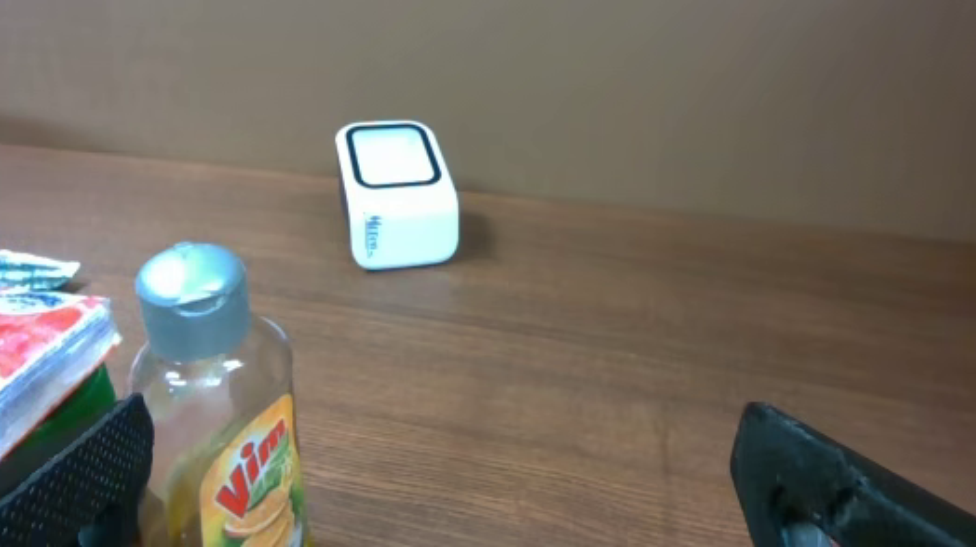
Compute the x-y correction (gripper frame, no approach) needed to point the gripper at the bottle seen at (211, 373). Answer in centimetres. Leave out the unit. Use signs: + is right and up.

[-7.2, -5.1]

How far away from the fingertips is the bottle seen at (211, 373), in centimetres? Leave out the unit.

11.6

